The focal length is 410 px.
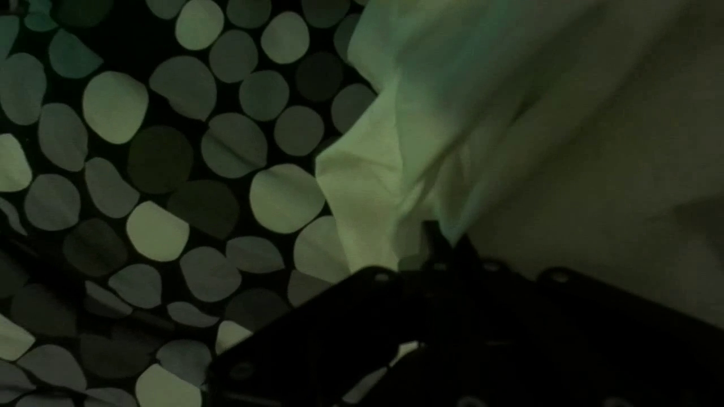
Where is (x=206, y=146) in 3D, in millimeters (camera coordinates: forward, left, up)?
(259, 99, 37)

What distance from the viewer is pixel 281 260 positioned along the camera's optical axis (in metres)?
0.26

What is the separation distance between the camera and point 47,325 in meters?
0.32

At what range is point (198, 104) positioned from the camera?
256 millimetres

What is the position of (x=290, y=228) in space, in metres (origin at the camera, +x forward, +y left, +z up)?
(0.259, 0.046, -0.014)

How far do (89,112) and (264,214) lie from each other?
0.438 ft

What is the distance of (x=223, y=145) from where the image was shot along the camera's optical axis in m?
0.26

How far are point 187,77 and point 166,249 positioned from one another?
4.54 inches

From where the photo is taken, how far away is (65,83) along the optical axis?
0.882ft

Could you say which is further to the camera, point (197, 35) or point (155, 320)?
point (155, 320)

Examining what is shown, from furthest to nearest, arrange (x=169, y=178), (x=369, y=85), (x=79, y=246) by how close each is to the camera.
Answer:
(x=79, y=246) → (x=169, y=178) → (x=369, y=85)

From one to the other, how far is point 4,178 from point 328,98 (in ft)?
0.80

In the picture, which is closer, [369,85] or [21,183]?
[369,85]

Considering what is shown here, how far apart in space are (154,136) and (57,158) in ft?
0.26

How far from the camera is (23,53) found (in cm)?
27.3

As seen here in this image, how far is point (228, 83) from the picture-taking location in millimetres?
251

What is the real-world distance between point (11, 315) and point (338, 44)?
325 millimetres

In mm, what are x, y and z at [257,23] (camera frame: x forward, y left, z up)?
(242, 63, 106)

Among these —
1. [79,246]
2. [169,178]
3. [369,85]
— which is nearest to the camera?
[369,85]

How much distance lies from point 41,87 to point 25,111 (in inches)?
0.84

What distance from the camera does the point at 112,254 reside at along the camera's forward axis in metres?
0.29

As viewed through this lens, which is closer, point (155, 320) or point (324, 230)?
point (324, 230)

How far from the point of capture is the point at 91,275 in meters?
0.30
